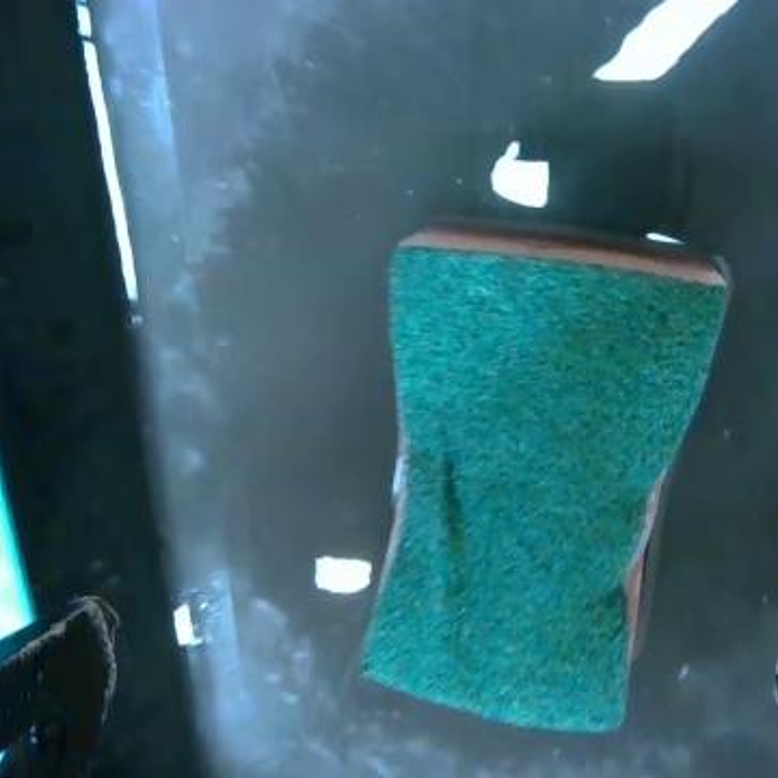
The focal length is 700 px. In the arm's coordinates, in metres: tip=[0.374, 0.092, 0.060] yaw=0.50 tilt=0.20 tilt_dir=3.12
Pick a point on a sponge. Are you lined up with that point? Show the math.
Sponge: at (545, 476)
Spot straight below the gripper: (477, 511)
Gap right in the picture ≈ 0.011 m
Gap up in the picture ≈ 0.009 m
Picture right, in the arm's axes = (cos(yaw), sin(yaw)) = (cos(0.50), sin(0.50)) = (0.878, 0.479)
Picture up, in the arm's axes = (-sin(yaw), cos(yaw)) = (-0.479, 0.878)
Move = gap right × picture right + gap up × picture up = 0.011 × (0.878, 0.479) + 0.009 × (-0.479, 0.878) = (0.005, 0.013) m
New position = tip + move = (0.374, 0.092) + (0.005, 0.013) = (0.379, 0.105) m
Length of the move = √(0.005² + 0.013²) = 0.014 m
Lined up (within 0.02 m)? 0.014 < 0.02, so yes
